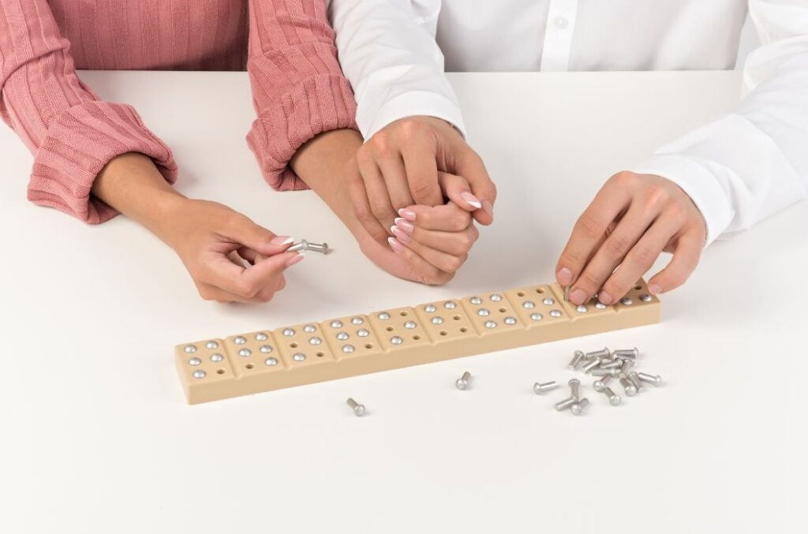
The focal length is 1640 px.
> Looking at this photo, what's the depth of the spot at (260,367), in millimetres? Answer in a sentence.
Relative to the camera, the spot at (260,367) sits at a depth of 1131 mm.
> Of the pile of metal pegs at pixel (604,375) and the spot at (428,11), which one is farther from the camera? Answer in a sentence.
As for the spot at (428,11) and the pile of metal pegs at pixel (604,375), the farther away is the spot at (428,11).
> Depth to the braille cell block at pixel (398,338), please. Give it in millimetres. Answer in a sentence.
Measured from the camera, the braille cell block at pixel (398,338) is 1160 mm away.
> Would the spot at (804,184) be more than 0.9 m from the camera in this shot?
yes
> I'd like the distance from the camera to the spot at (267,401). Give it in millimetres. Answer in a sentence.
The depth of the spot at (267,401) is 1122 mm.
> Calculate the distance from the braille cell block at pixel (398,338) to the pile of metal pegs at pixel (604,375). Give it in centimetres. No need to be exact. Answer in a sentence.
From the braille cell block at pixel (398,338) to the pile of metal pegs at pixel (604,375) it is 15 cm.
